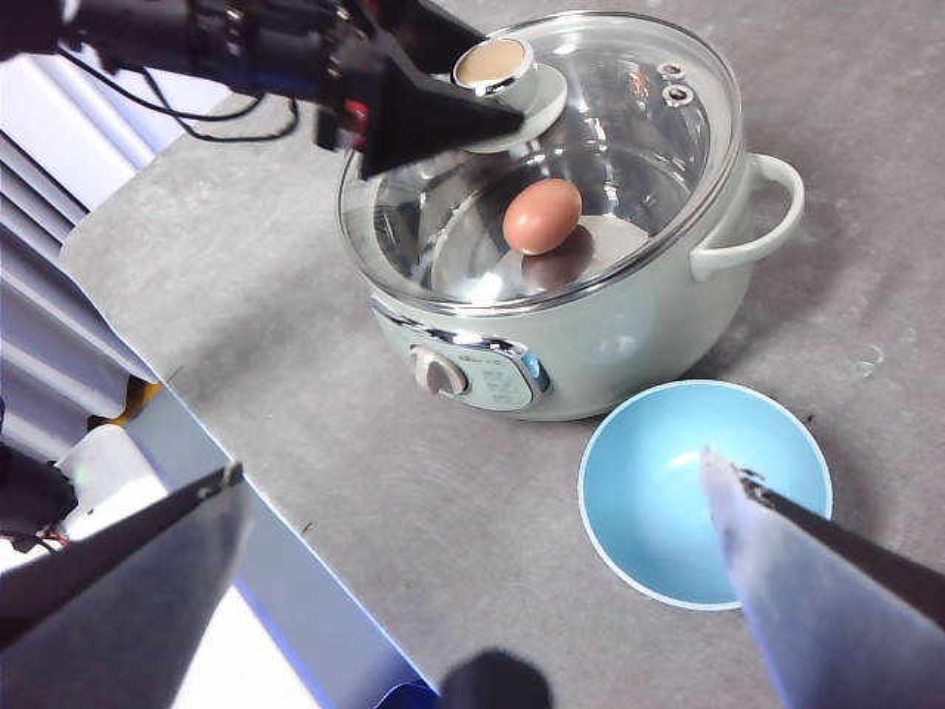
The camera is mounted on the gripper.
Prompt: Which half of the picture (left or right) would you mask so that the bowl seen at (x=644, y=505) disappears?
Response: Right.

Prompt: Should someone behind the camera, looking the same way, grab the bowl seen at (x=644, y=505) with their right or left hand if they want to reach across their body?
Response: Left.

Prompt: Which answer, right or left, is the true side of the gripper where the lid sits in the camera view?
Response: Right.

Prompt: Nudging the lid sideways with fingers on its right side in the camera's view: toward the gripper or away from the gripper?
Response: Toward the gripper.

